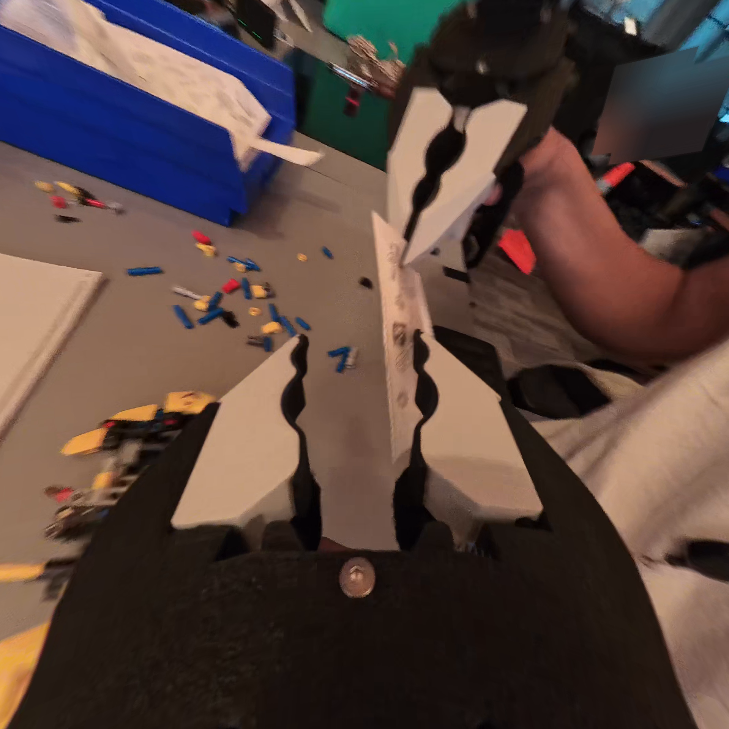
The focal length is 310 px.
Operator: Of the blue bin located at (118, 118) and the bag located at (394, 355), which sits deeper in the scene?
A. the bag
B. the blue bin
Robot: B
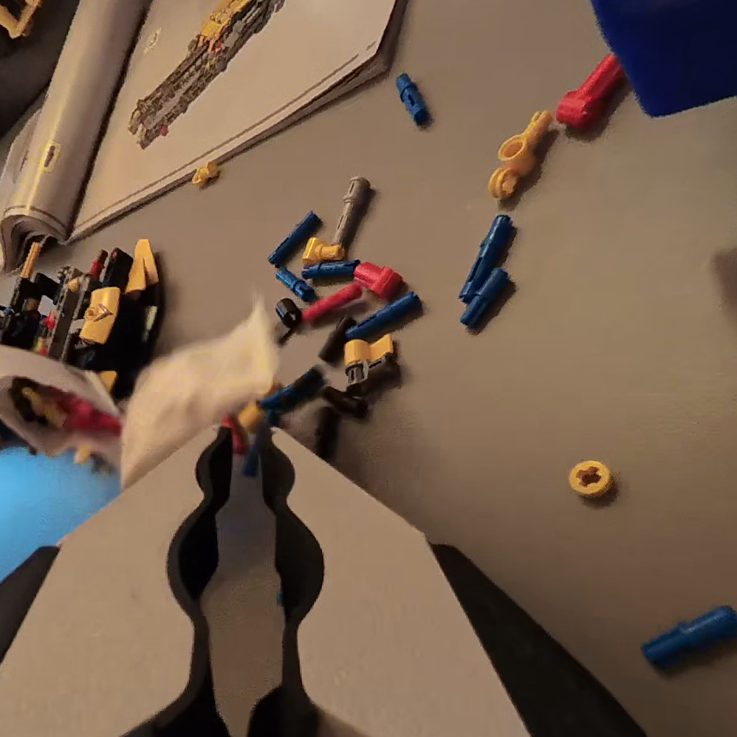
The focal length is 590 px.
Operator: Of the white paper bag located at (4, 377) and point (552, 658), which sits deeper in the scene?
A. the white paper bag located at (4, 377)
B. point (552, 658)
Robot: A
